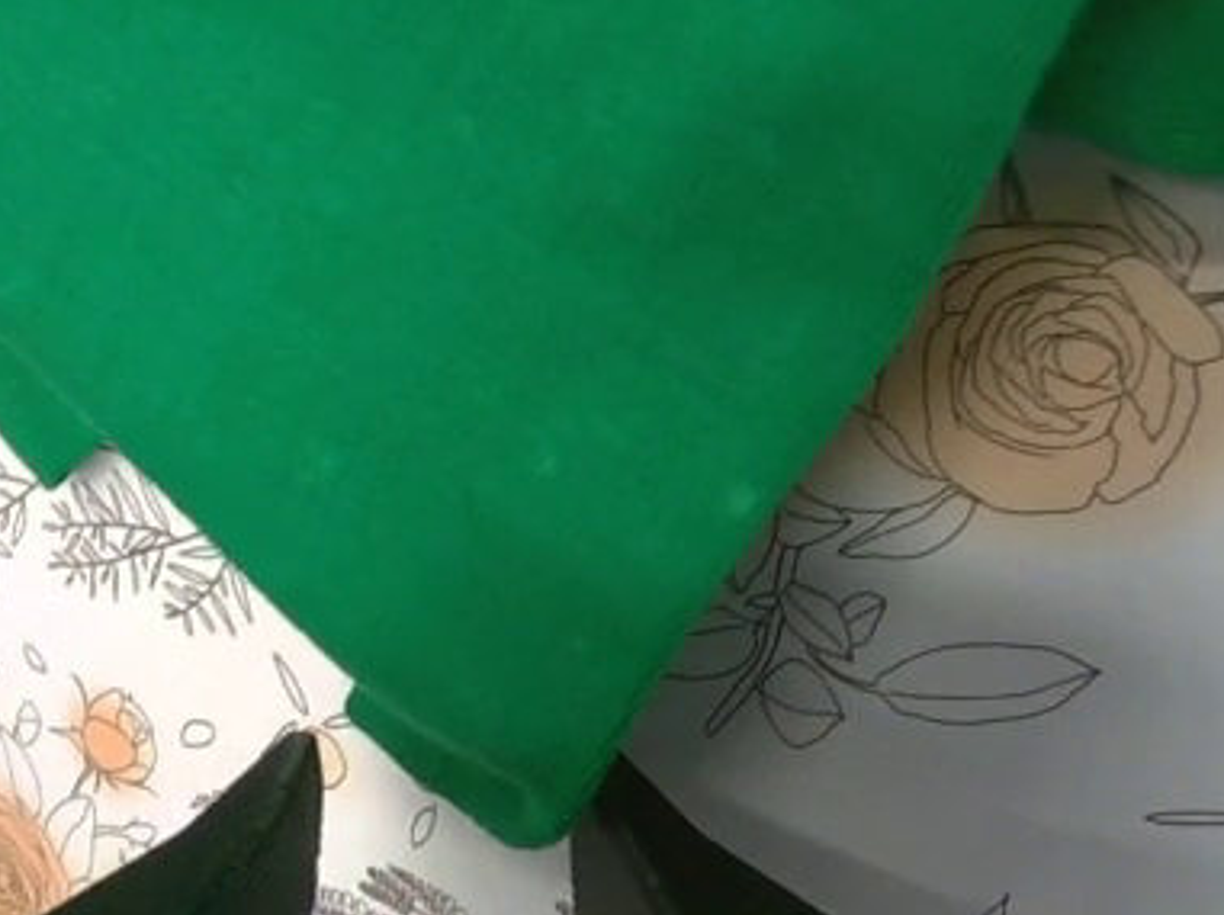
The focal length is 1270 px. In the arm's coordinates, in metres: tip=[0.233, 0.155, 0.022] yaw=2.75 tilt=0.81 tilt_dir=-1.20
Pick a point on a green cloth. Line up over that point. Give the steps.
Green cloth: pixel (371, 62)
Where the gripper would land: (501, 725)
Error right in the image ≈ 0.005 m, after correcting for the viewing angle (in raw pixels, the point is left of the landing spot)
Error up in the image ≈ 0.075 m
Image right, in the arm's axes = (cos(yaw), sin(yaw)) = (cos(2.75), sin(2.75)) = (-0.924, 0.382)
Image up, in the arm's axes = (-sin(yaw), cos(yaw)) = (-0.382, -0.924)
Move = error right × image right + error up × image up = 0.005 × (-0.924, 0.382) + 0.075 × (-0.382, -0.924) = (-0.033, -0.067) m
New position = tip + move = (0.233, 0.155) + (-0.033, -0.067) = (0.200, 0.088) m
Length of the move = √((-0.033)² + (-0.067)²) = 0.075 m
Lined up before moving (within 0.02 m)? 0.075 ≥ 0.02, so no
